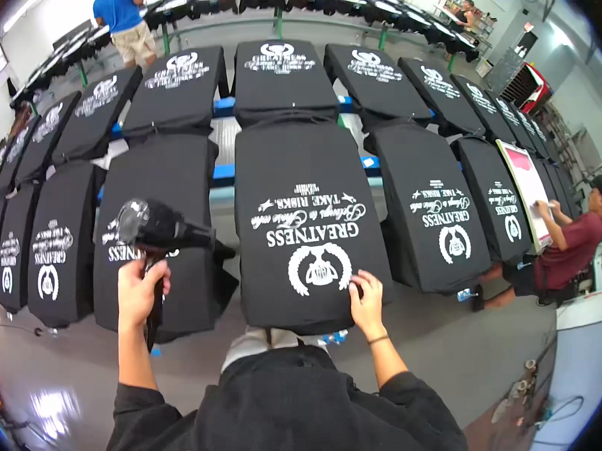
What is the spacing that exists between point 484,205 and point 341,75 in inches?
36.23

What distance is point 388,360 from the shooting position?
414 millimetres

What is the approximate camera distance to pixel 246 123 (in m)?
0.76

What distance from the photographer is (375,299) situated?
506mm

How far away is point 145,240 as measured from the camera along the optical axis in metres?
0.27

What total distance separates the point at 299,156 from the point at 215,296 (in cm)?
48.7

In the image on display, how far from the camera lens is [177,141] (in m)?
0.68

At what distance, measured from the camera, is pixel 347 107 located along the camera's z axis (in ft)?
3.07

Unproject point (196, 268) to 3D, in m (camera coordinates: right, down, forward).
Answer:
(-0.281, 0.117, 0.574)

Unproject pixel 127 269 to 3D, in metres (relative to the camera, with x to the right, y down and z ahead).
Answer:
(-0.270, 0.069, 0.282)

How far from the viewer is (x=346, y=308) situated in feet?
1.94

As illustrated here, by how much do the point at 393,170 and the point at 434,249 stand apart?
302 millimetres

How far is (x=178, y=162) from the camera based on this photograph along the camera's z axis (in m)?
0.66

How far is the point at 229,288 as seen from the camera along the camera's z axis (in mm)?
697

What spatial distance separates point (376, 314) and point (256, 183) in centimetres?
47.9

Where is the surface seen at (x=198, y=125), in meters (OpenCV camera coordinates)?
(-0.367, -0.363, 0.725)
